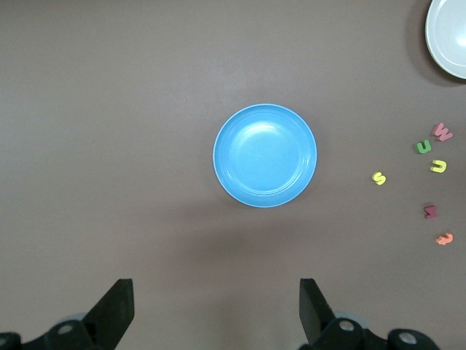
Question: Must the jaws be moved left so they line up with the blue plate at x=266, y=154?
Answer: no

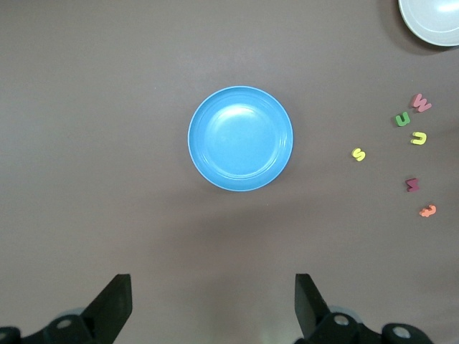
Question: Must the jaws be moved left so they line up with the blue plate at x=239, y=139?
Answer: no

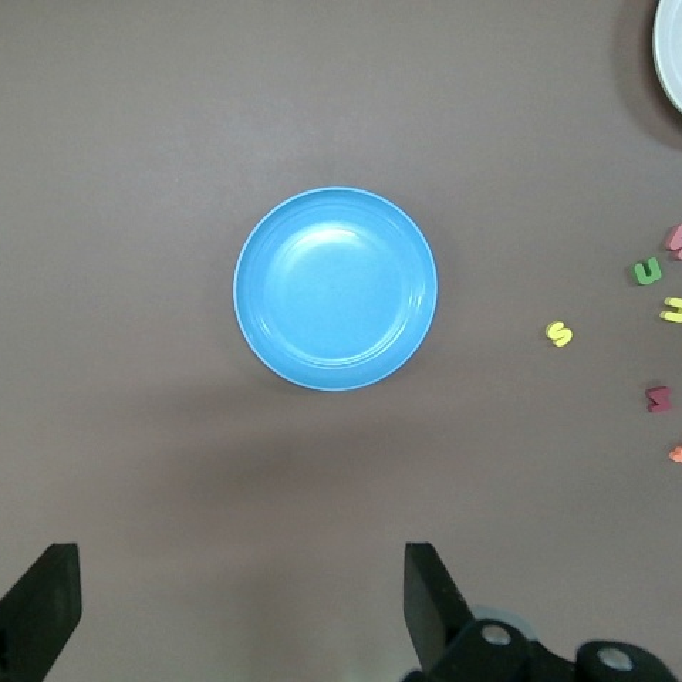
Question: Must the jaws be moved left so they line up with the blue plate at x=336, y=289?
Answer: no

